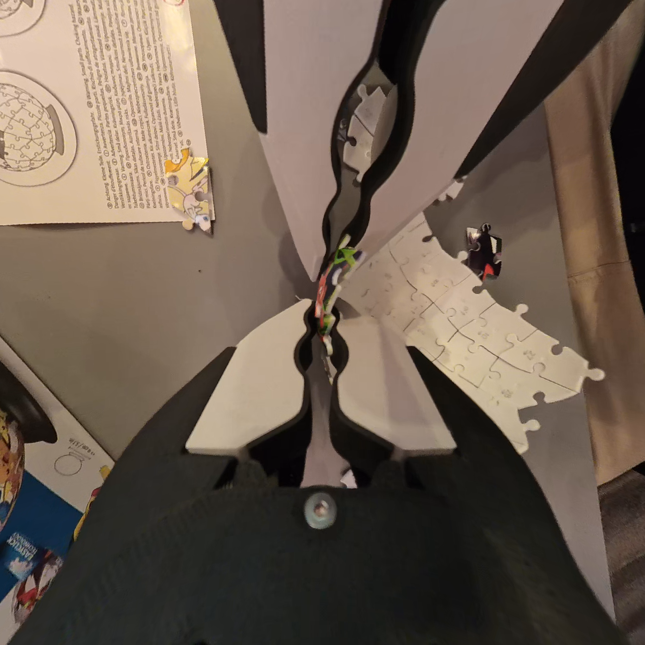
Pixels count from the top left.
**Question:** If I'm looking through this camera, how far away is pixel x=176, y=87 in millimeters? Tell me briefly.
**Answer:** Roughly 145 millimeters.

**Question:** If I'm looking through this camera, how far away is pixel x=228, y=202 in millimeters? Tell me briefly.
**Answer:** Roughly 160 millimeters.

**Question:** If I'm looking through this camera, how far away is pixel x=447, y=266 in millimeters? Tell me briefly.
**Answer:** Roughly 171 millimeters.

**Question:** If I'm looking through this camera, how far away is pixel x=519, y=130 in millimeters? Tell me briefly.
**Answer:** Roughly 185 millimeters.

